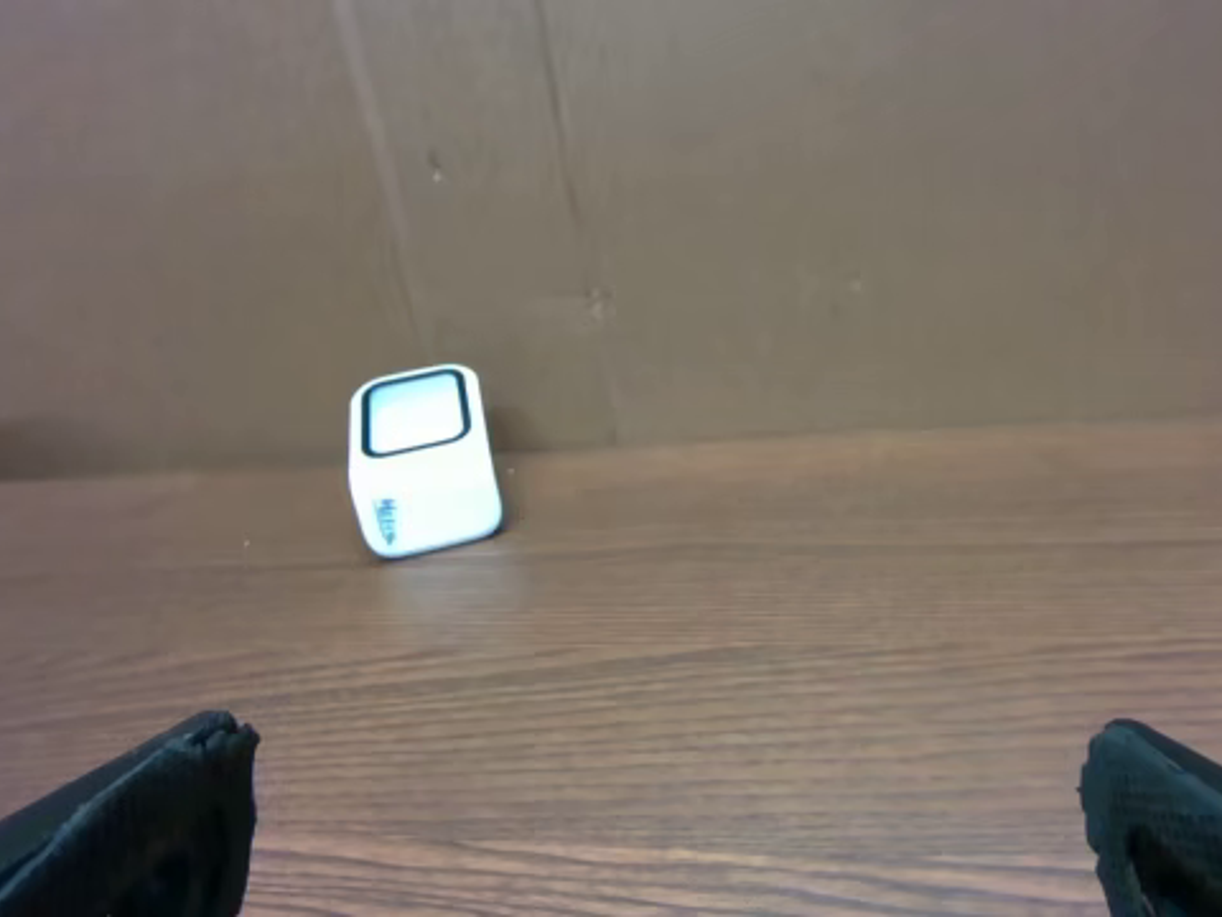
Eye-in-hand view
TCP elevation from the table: 187 mm
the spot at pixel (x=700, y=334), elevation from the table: 84 mm
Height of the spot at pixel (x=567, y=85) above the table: 264 mm
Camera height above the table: 257 mm
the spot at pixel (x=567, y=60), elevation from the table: 280 mm
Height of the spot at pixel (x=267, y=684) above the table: 0 mm
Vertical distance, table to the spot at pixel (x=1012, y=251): 125 mm
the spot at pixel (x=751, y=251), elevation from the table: 141 mm
